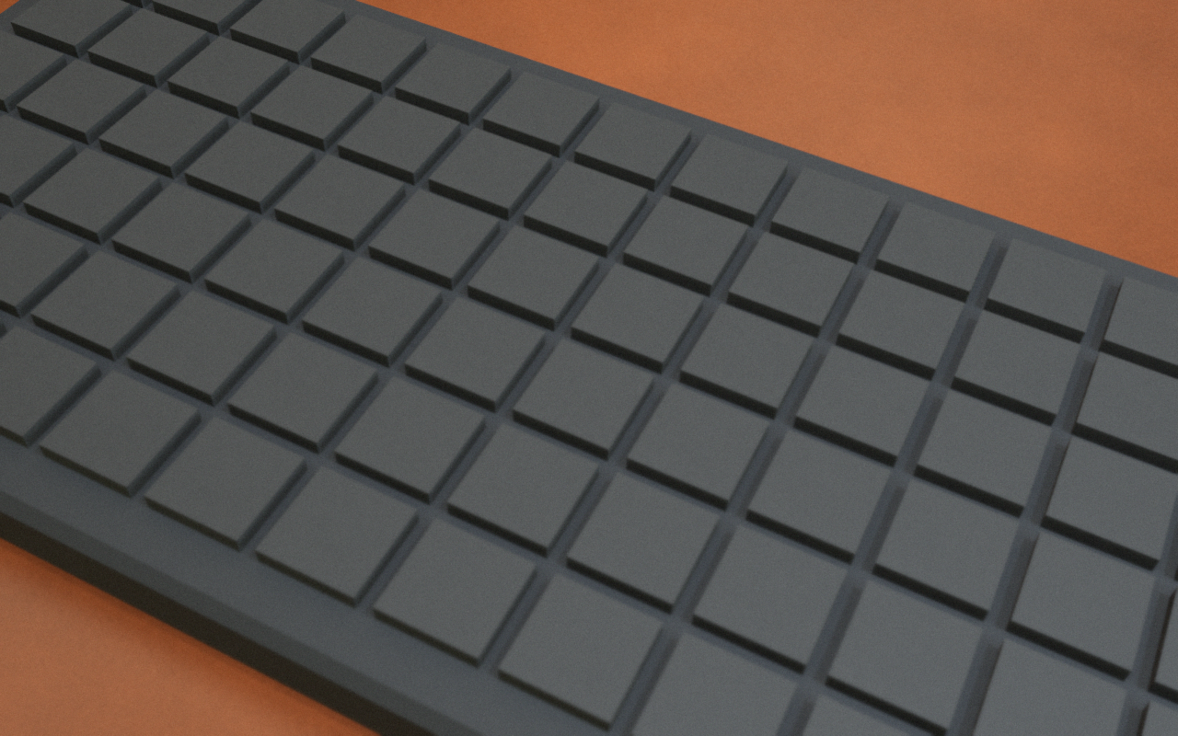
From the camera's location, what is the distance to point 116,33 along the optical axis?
0.250 m

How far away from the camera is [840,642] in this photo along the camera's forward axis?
0.172m

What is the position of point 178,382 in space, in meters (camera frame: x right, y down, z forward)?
(-0.062, 0.002, 0.195)

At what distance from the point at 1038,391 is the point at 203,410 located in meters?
0.127

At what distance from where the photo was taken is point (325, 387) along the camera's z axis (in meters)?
0.194

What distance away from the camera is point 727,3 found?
0.292 m

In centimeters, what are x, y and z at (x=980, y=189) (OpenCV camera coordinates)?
(7.7, -3.5, 25.4)

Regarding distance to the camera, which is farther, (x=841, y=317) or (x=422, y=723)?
(x=841, y=317)

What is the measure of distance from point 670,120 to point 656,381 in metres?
0.064

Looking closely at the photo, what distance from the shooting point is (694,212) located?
0.728ft

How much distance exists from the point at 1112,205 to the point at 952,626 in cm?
11.7

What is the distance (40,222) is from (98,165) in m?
0.014

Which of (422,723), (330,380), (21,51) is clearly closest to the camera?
(422,723)

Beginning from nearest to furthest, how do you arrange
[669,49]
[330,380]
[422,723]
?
[422,723]
[330,380]
[669,49]

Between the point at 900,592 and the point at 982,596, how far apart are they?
11 mm

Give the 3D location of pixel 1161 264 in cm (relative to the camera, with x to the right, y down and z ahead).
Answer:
(10.7, -1.9, 24.1)

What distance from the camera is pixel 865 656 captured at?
16.8cm

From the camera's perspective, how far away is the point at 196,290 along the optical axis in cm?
21.1

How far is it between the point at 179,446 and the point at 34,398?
0.075 ft

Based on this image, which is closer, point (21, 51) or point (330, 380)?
point (330, 380)

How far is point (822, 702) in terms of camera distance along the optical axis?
6.44 inches

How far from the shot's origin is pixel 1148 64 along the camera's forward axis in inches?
11.09
